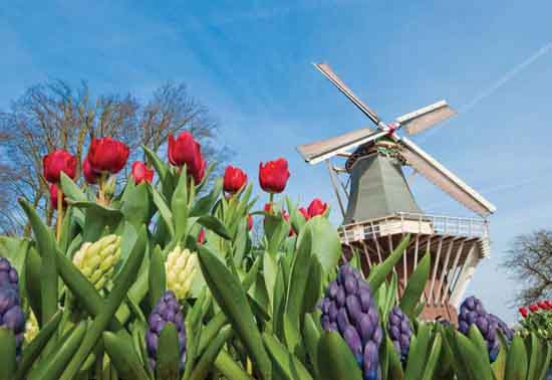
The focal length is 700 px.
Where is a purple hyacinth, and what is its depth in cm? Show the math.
Position in the image: (159, 322)
Edges: (154, 369), (169, 291)
Span in the image = √((169 - 154)² + (369 - 291)²) = 79 px
Actual span ≈ 11.4 cm
Depth = focal length · actual span / span in the image = 700 · 11.4 / 79 = 101.0 cm
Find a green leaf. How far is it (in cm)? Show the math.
Position in the image: (46, 262)
Edges: (24, 199), (52, 316)
Span in the image = √((52 - 24)² + (316 - 199)²) = 120 px
Actual span ≈ 17.3 cm
Depth = focal length · actual span / span in the image = 700 · 17.3 / 120 = 100.9 cm
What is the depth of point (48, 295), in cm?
100.6
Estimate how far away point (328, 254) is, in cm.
105.7
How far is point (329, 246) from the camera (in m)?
1.06
